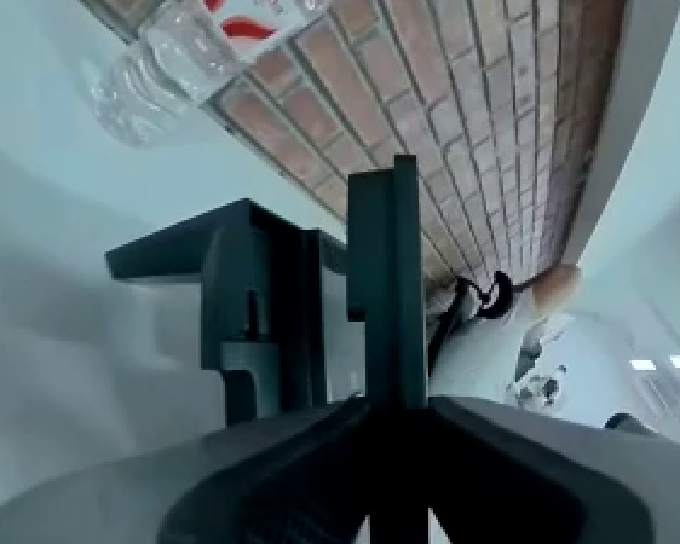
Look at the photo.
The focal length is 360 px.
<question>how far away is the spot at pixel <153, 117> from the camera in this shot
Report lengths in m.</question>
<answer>0.240</answer>
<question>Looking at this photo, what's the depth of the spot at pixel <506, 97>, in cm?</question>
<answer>59.9</answer>
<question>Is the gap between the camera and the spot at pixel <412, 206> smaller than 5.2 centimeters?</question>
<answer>no</answer>
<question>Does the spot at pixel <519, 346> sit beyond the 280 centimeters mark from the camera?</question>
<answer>no</answer>
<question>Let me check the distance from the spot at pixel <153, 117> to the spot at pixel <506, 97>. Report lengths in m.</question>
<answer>0.619</answer>
